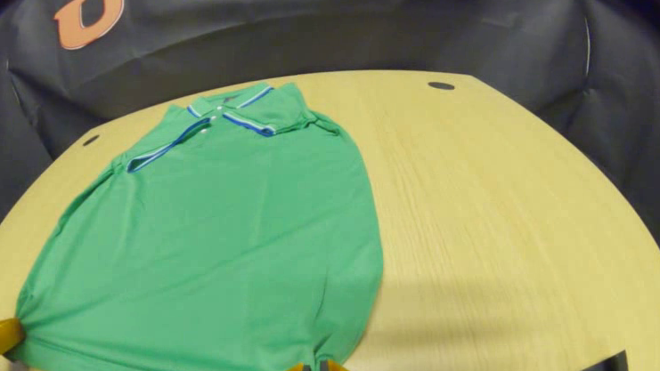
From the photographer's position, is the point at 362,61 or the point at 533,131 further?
the point at 362,61

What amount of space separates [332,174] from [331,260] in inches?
4.37

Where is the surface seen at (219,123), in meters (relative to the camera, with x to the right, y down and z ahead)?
(-0.169, -0.119, 0.420)

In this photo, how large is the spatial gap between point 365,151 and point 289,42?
463 millimetres

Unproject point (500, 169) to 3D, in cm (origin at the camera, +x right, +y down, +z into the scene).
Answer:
(18.4, -3.0, 27.4)

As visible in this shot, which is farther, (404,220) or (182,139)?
(182,139)

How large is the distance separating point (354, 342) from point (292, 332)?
39 mm

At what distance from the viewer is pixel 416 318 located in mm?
151

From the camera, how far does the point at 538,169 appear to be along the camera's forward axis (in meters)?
0.274

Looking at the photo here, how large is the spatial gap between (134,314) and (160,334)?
0.035 m

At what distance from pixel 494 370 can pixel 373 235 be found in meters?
0.140

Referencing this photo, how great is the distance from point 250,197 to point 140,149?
0.903 ft

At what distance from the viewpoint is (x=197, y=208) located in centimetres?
25.5

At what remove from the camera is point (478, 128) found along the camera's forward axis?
0.357 meters

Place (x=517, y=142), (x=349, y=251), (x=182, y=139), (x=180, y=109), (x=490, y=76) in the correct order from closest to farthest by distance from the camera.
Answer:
(x=349, y=251)
(x=517, y=142)
(x=182, y=139)
(x=180, y=109)
(x=490, y=76)

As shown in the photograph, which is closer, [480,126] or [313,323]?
[313,323]

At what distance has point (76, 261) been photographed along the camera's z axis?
20.6 cm

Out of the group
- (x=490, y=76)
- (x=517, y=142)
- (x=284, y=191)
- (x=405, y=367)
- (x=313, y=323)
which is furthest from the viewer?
(x=490, y=76)

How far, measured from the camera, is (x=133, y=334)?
0.143m

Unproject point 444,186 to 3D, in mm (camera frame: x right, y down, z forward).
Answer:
(107, -3, 253)

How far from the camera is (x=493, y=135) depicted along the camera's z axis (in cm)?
34.0

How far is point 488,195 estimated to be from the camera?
0.240 m

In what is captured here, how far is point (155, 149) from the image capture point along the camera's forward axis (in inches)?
14.62
